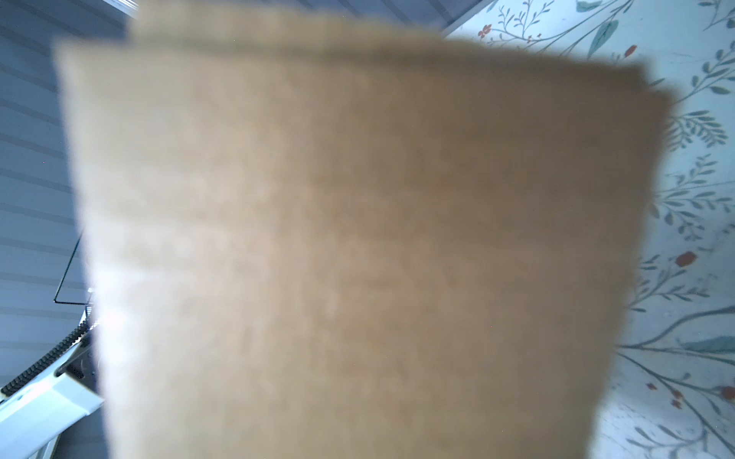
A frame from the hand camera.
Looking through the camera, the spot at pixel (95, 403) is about 10.2 in away.
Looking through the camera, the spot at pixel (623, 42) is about 8.6 in away.
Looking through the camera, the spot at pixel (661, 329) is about 6.4 in away.
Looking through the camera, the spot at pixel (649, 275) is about 6.7 in away.
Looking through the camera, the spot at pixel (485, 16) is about 14.1 in away.
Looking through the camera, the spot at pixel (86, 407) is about 10.2 in away.
